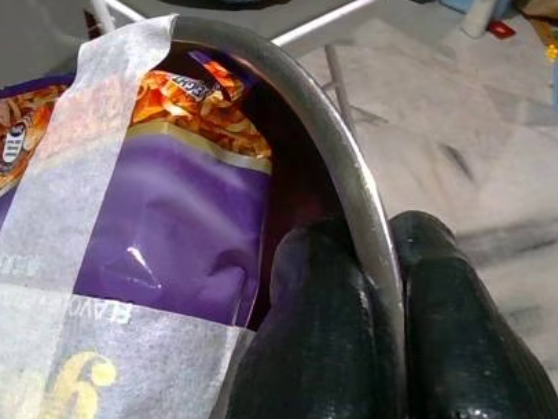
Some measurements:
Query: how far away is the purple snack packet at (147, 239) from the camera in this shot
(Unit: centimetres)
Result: Maybe 10.8cm.
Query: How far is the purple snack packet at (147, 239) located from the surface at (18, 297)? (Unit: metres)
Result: The distance is about 0.034m.
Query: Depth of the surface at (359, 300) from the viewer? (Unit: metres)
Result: Maybe 0.067m.
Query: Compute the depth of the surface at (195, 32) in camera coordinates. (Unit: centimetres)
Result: Somewhere near 12.8cm.
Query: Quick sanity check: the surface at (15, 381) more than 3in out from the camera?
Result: Yep.
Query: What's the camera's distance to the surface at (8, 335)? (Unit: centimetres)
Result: The surface at (8, 335) sits about 11.7cm away.
